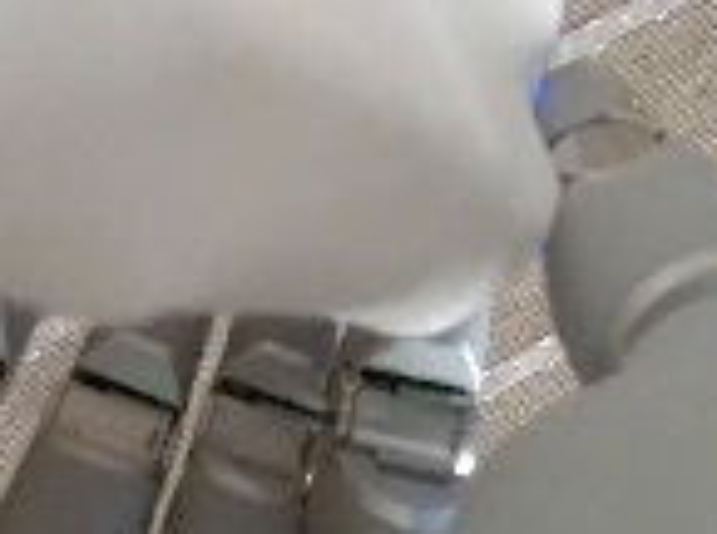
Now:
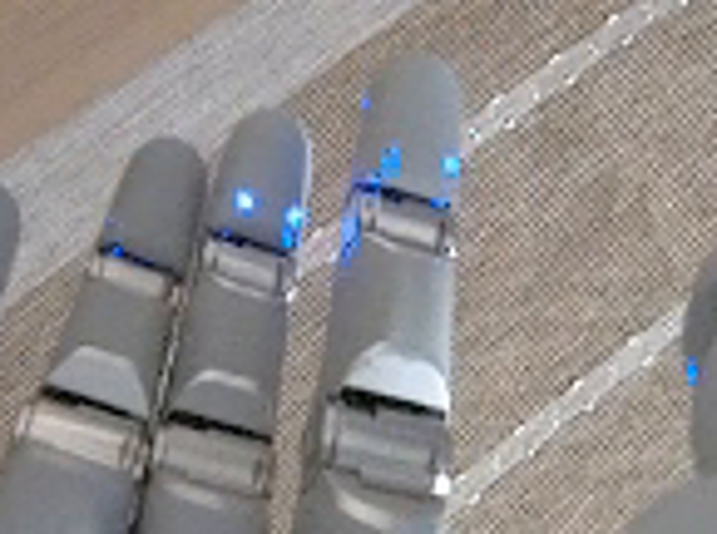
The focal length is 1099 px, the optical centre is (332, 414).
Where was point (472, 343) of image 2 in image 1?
out of view
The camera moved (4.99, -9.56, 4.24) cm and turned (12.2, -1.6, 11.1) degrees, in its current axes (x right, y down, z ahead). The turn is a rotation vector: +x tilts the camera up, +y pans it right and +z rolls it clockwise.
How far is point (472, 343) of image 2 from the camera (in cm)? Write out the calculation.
Match in image 1: out of view, so can't triangulate
Depth: about 44.8 cm
